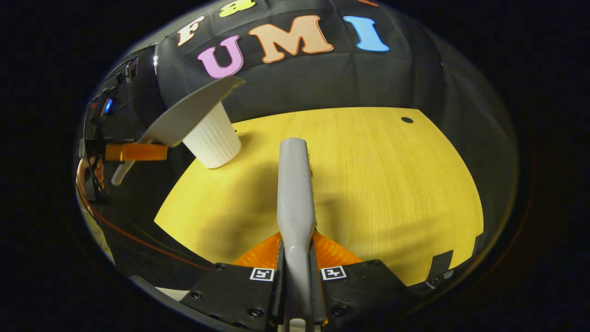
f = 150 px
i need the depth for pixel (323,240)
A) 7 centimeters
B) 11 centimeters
B)
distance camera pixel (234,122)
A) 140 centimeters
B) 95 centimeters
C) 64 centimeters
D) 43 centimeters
C)
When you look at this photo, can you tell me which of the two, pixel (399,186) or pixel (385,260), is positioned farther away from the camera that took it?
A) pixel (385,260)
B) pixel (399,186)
B)
